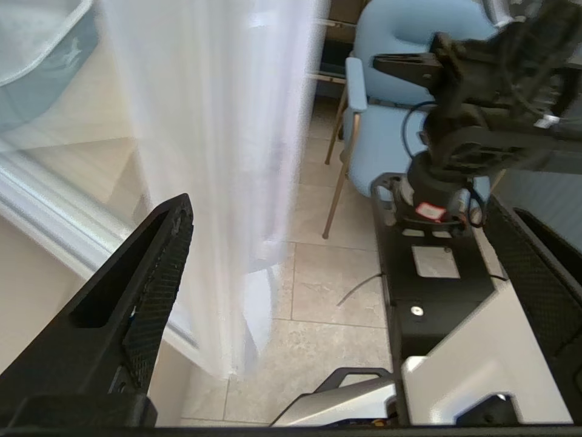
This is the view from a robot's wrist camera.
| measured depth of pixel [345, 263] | 1.58 m |
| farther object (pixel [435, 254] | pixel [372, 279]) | pixel [372, 279] |
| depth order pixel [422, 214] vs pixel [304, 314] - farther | pixel [304, 314] |
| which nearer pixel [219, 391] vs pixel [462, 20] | pixel [219, 391] |
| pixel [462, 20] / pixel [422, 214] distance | 1.14 m |
